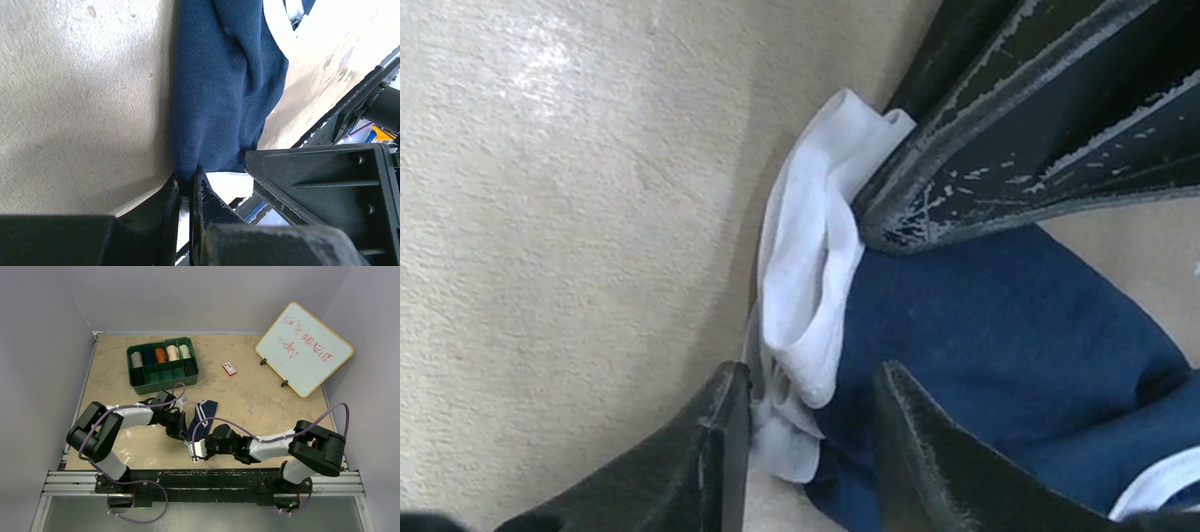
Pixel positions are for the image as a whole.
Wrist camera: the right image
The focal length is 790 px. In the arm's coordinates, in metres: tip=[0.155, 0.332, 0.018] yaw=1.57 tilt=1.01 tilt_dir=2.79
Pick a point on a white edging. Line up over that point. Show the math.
White edging: pixel (819, 237)
Spot straight below the gripper: (810, 377)
Error right in the image: about 0.003 m
Error up in the image: about 0.026 m
Image right, in the arm's axes = (cos(yaw), sin(yaw)) = (cos(1.57), sin(1.57)) = (0.001, 1.000)
Image up, in the arm's axes = (-sin(yaw), cos(yaw)) = (-1.000, 0.001)
Move = error right * image right + error up * image up = 0.003 * (0.001, 1.000) + 0.026 * (-1.000, 0.001) = (-0.026, 0.003) m
Target = tip + move = (0.155, 0.332) + (-0.026, 0.003) = (0.129, 0.335) m
Distance to move = sqrt((-0.026)^2 + 0.003^2) = 0.026 m
Lined up before the move (within 0.02 m)? 0.026 >= 0.02, so no
